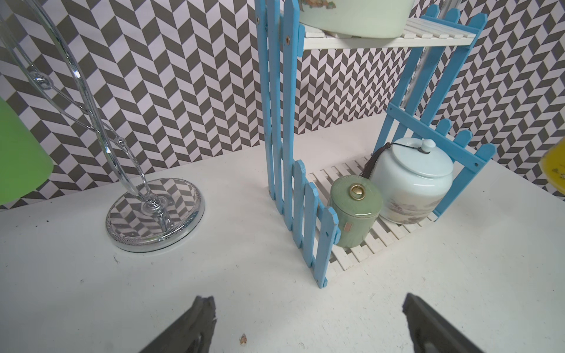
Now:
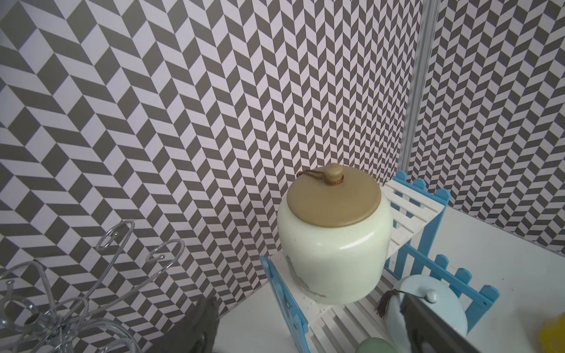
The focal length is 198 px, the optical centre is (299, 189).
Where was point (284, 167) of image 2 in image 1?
out of view
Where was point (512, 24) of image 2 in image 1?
out of view
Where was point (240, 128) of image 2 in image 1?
out of view
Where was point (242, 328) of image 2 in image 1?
[216, 175]
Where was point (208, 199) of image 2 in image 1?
out of view
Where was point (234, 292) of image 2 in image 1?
[213, 145]
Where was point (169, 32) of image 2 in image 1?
out of view
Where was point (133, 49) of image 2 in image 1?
out of view
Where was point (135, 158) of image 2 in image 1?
out of view
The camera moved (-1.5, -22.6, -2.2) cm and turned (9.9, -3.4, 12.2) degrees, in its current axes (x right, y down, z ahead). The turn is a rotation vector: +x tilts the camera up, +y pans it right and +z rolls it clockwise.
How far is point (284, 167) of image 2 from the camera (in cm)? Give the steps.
In image 1: out of view, so can't triangulate
Depth ≈ 46.0 cm
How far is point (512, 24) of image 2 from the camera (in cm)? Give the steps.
In image 1: out of view, so can't triangulate
Depth ≈ 45.8 cm
